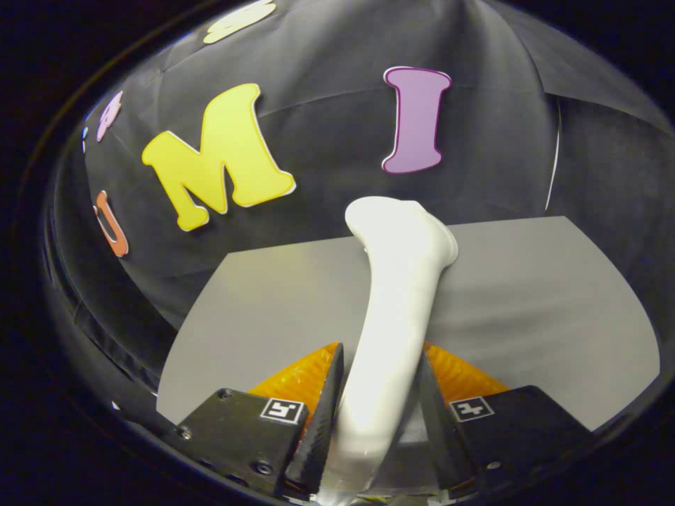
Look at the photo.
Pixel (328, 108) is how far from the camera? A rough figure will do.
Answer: That's 360 millimetres.
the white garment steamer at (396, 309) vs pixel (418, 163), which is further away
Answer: Pixel (418, 163), I'd say.
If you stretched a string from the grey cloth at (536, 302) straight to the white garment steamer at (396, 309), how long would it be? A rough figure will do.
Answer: They're about 126 millimetres apart.
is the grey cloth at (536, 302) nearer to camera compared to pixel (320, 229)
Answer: yep
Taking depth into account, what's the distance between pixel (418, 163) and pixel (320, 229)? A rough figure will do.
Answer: 297 millimetres or so.
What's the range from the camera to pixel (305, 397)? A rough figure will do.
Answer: Close to 80 millimetres.
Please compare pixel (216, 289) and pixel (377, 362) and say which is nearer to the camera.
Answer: Pixel (377, 362) sits closer.
